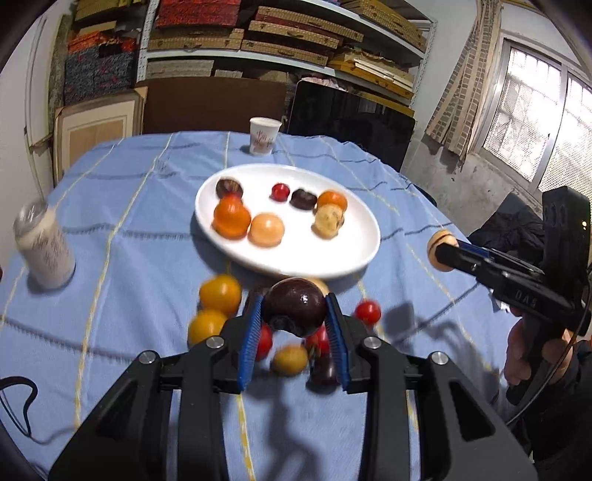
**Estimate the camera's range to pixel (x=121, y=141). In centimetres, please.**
Pixel (x=121, y=141) sits about 43.8 centimetres away.

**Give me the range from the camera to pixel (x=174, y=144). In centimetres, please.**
Somewhere near 46.5 centimetres.

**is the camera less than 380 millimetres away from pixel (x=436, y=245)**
Yes

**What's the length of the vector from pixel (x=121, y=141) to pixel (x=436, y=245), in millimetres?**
I get 704 millimetres.

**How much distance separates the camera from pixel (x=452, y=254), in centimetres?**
It's 15.5 centimetres away.

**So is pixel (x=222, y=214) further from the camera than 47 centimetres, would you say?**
No

